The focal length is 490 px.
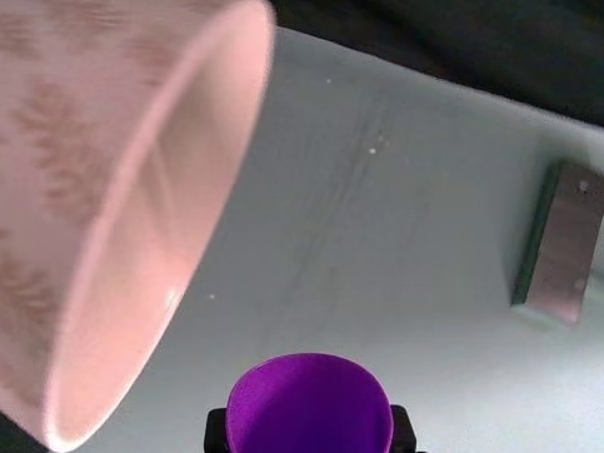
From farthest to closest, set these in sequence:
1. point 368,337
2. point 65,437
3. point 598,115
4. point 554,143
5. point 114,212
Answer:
1. point 554,143
2. point 598,115
3. point 368,337
4. point 65,437
5. point 114,212

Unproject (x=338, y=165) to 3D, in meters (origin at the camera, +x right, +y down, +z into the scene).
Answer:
(0.057, -0.096, 0.798)

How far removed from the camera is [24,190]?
0.083 m

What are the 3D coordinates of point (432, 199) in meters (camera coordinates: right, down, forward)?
(0.208, -0.043, 0.808)

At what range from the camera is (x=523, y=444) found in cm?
72.6

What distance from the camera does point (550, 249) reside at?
0.780 metres

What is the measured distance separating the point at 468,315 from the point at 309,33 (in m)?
0.492

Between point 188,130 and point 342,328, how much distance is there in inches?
22.92

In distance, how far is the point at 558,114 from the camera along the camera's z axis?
0.810 metres

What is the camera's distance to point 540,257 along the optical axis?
30.50 inches

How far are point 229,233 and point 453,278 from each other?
1.160 ft

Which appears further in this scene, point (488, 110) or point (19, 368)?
point (488, 110)

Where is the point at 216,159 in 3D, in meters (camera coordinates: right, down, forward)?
(-0.034, -0.026, 0.194)

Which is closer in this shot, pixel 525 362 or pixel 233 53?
pixel 233 53

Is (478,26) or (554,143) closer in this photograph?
(478,26)

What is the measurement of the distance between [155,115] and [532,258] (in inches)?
31.68

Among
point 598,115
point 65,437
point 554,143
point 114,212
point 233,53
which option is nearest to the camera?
point 114,212

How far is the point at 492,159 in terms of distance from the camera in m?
0.845

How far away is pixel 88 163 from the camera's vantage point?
8.1cm

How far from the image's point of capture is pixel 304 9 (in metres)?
0.736

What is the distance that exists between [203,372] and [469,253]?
0.450m

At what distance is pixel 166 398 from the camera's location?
66.8 centimetres

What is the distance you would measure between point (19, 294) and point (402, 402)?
70.5 cm
